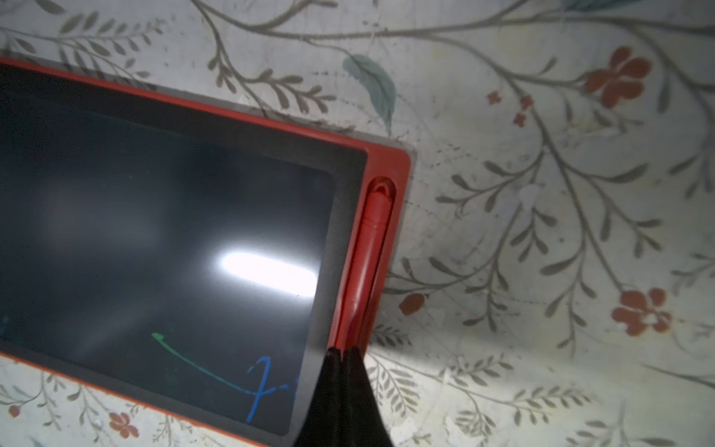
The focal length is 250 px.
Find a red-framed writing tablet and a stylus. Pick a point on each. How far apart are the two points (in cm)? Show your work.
Red-framed writing tablet: pixel (199, 227), depth ≈ 10.1 cm
Stylus: pixel (378, 203), depth ≈ 8.8 cm
Gap in the image plane ≈ 7.1 cm
Depth gap = 10.1 - 8.8 = 1.3 cm
Total distance = sqrt(gap in the image plane^2 + depth gap^2) = sqrt(7.1^2 + 1.3^2) = 7.2 cm
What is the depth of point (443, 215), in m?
0.091
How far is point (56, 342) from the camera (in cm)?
12.8
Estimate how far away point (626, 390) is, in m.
0.096
